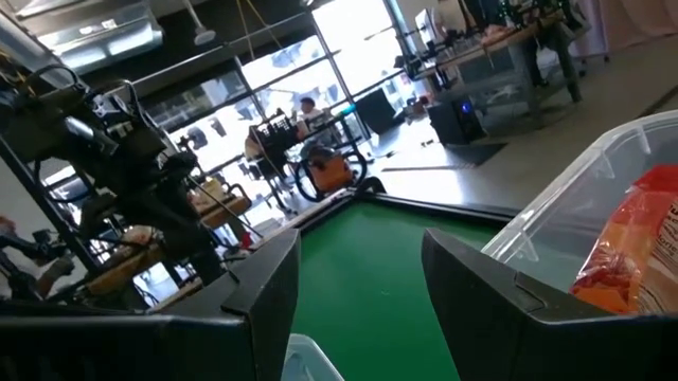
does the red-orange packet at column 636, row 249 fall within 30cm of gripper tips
yep

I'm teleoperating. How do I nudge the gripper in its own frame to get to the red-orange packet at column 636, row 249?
13.6cm right, then 2.9cm down, then 5.0cm forward

